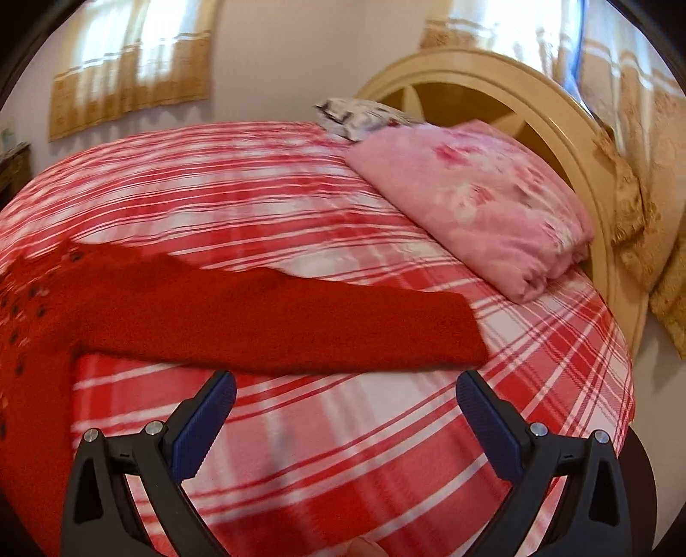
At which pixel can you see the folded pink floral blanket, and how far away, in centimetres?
(476, 201), 35.1 cm
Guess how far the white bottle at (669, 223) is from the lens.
There isn't a white bottle in this view.
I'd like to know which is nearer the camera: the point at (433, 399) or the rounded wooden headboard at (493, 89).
the point at (433, 399)
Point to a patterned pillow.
(364, 116)
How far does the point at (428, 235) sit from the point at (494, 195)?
13.2 cm
